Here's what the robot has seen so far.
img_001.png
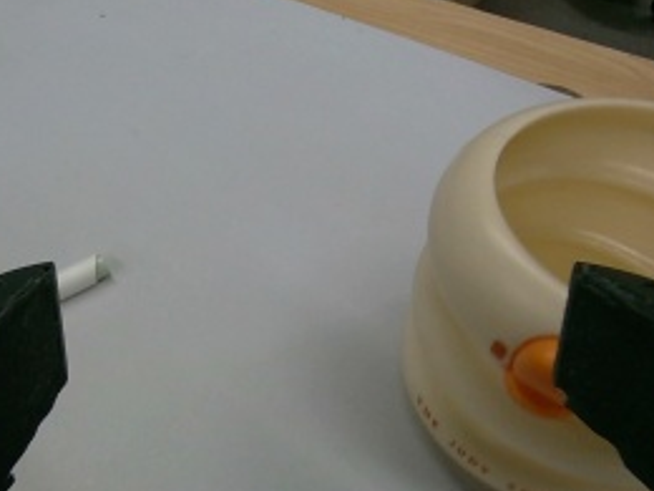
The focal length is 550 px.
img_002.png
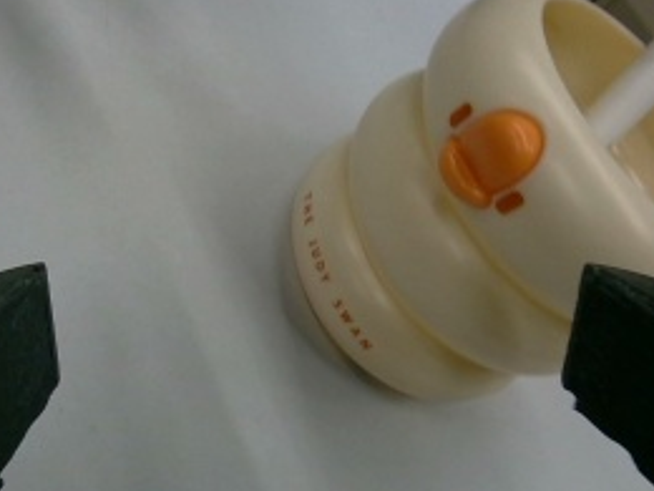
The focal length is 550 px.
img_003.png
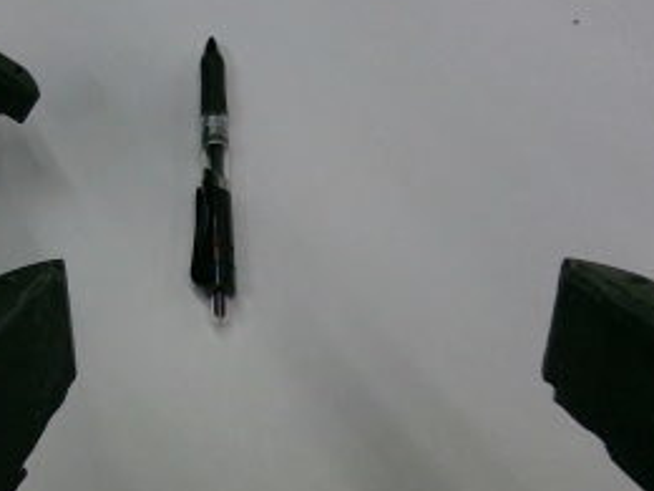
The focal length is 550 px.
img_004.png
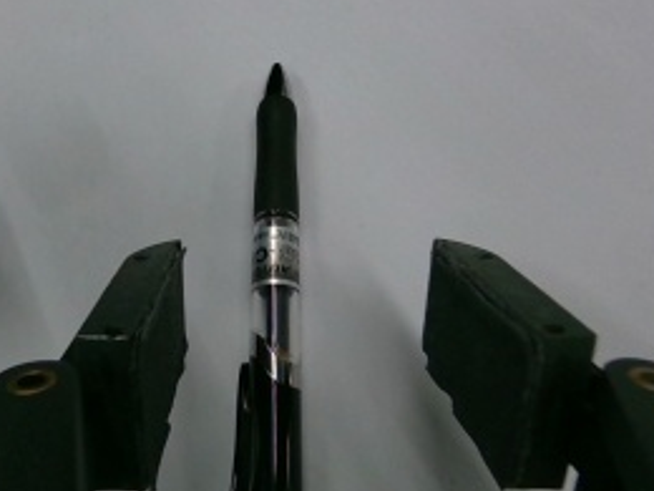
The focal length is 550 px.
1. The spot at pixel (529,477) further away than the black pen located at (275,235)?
No
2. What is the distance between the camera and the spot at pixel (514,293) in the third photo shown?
Roughly 198 mm.
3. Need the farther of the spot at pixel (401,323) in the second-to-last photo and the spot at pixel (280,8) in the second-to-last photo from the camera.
the spot at pixel (280,8) in the second-to-last photo
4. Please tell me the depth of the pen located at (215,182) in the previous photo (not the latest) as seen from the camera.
211 mm.
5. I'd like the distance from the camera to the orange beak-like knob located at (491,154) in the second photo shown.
I'd estimate 120 mm.
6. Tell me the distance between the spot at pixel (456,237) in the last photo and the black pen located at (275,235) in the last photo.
I'd say 46 mm.
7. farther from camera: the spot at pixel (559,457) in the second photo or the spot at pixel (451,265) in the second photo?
The more distant is the spot at pixel (559,457) in the second photo.
